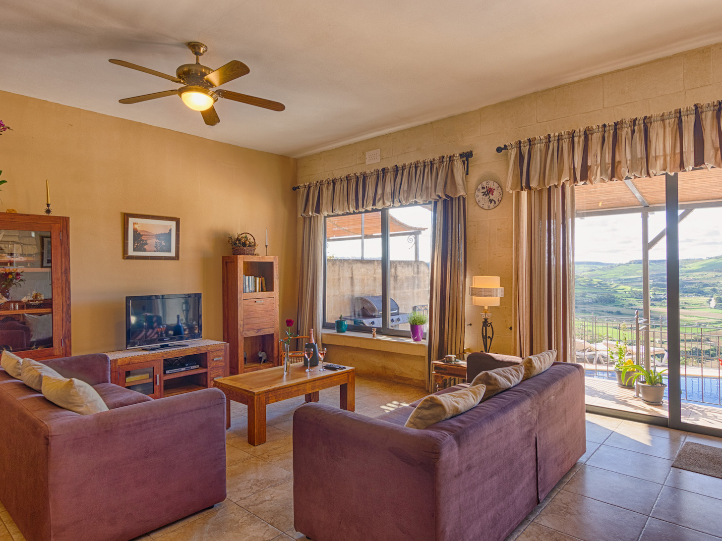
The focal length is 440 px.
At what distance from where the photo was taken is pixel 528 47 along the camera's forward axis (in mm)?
3239

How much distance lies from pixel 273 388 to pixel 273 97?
2.67 metres

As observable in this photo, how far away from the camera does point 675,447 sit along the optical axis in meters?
3.09

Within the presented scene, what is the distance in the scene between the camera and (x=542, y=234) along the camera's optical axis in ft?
12.8

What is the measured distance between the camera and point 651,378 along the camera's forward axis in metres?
3.83

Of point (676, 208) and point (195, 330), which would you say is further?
point (195, 330)

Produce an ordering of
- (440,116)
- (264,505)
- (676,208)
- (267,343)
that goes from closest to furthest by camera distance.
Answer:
1. (264,505)
2. (676,208)
3. (440,116)
4. (267,343)

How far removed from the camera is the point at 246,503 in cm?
249

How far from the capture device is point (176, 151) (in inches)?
202

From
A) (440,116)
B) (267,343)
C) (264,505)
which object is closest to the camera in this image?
(264,505)

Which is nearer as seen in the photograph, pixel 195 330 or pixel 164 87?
pixel 164 87

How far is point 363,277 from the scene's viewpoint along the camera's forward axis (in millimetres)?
5743

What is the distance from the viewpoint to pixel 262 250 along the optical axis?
593 cm

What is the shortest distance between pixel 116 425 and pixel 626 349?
4.25 m

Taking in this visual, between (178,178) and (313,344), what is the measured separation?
8.80 feet

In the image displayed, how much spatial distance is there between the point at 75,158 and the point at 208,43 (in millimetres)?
2157

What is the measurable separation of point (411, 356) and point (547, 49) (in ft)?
10.8

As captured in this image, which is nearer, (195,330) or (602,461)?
(602,461)

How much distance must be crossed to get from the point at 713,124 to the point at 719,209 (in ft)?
2.26

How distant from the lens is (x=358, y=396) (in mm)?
4611

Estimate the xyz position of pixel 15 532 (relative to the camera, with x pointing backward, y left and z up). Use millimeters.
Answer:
(-2240, 1729, -1313)

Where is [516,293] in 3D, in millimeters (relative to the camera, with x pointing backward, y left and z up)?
(-4063, -1450, -214)

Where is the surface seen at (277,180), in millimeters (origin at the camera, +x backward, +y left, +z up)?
(-6159, 1157, 1264)
